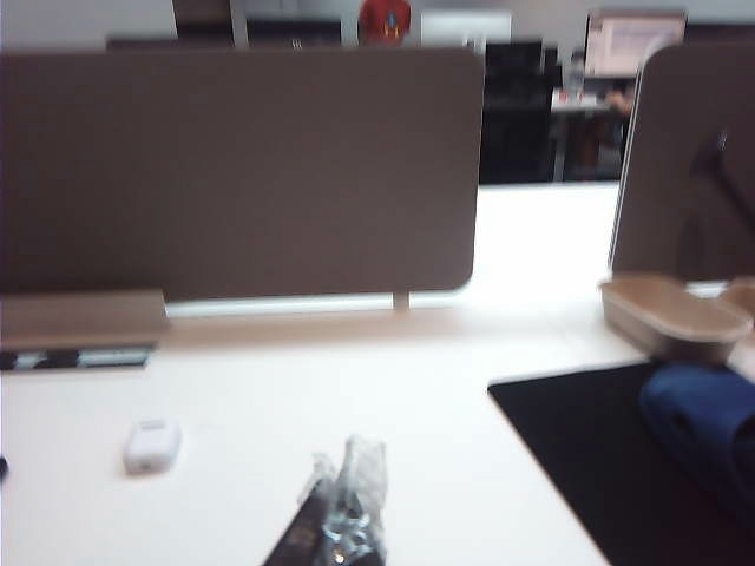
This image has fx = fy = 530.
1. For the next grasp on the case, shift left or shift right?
Left
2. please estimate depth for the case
48.4 centimeters
